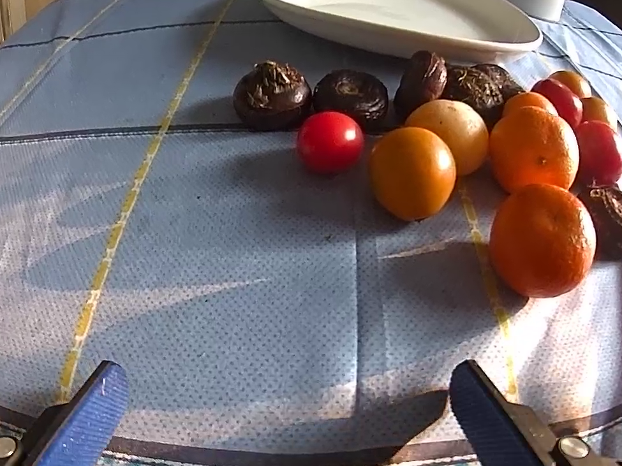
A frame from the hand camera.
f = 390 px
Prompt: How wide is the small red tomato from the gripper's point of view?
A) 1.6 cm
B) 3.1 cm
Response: B

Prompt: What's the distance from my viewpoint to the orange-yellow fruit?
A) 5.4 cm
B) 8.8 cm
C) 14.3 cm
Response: C

